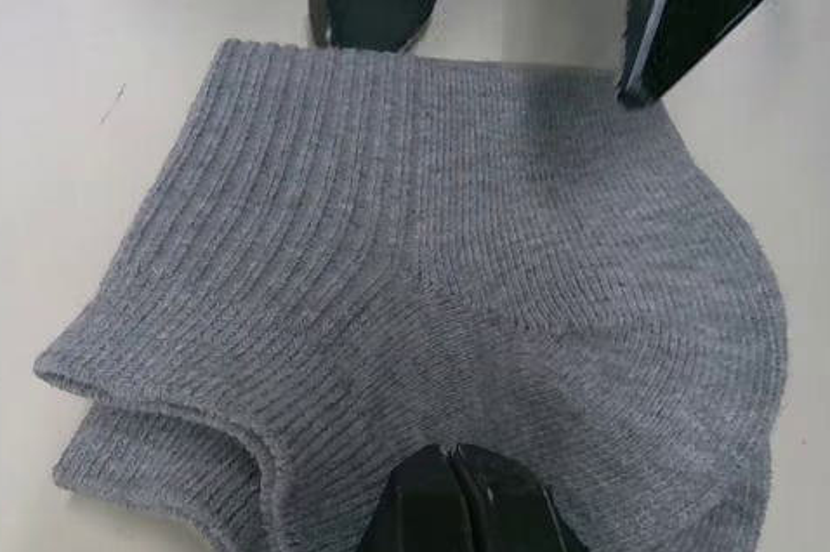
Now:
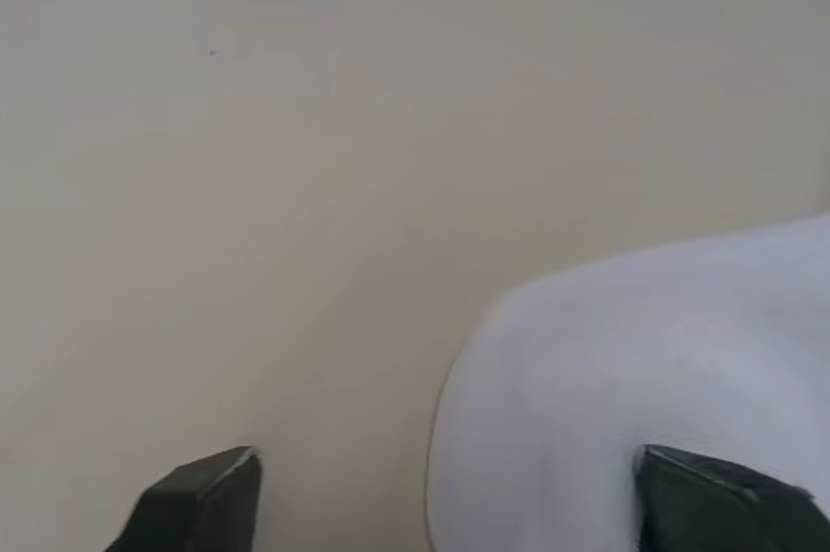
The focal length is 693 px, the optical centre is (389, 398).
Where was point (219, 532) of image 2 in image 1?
on the gripper
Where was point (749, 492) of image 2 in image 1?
on the gripper
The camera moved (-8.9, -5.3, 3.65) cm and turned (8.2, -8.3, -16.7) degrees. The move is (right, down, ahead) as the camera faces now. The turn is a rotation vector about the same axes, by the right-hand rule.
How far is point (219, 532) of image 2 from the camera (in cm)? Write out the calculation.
In image 1: it moves with the camera, so can't triangulate
Estimated depth ≈ 7.6 cm
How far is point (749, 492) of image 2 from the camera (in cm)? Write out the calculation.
In image 1: it moves with the camera, so can't triangulate
Estimated depth ≈ 7.2 cm
